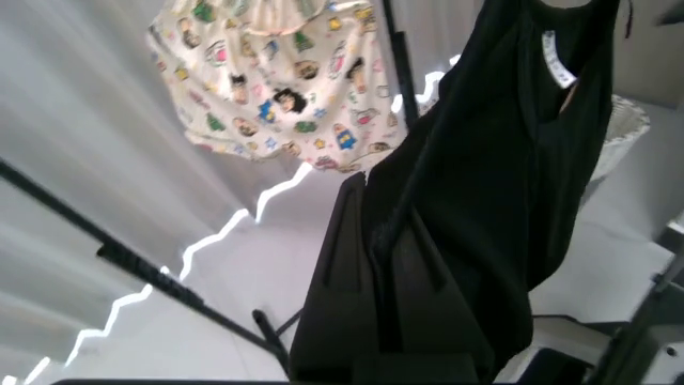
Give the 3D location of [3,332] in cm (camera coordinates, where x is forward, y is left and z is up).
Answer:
(123.7, 122.6, -49.4)

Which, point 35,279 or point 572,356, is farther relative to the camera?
point 35,279

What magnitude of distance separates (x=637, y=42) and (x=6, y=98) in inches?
80.66

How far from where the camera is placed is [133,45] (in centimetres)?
102.4

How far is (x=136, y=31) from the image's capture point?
3.316 feet

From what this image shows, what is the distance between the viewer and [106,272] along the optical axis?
53.80 inches

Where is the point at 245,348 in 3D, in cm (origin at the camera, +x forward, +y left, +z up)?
(120.4, 33.7, -53.4)

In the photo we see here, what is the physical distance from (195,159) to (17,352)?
0.998 meters

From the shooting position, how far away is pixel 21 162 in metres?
1.015

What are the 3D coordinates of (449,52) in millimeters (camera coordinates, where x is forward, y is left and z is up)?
(1902, -597, 790)

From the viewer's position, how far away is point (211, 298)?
4.501 feet

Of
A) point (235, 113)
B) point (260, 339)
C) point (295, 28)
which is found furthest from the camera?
point (260, 339)

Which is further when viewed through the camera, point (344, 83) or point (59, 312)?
point (59, 312)

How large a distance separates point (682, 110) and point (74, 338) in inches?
100.97

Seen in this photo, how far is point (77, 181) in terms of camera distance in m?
1.133

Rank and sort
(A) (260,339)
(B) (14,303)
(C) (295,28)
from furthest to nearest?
(B) (14,303), (A) (260,339), (C) (295,28)

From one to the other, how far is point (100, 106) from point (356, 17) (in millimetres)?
946

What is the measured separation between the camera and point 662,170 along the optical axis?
116.7 centimetres

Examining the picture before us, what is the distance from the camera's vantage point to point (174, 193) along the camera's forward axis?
54.22 inches

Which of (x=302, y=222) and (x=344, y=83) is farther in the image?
(x=302, y=222)

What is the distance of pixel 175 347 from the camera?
128.3cm

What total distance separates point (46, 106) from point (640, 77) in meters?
2.043

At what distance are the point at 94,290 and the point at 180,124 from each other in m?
0.778
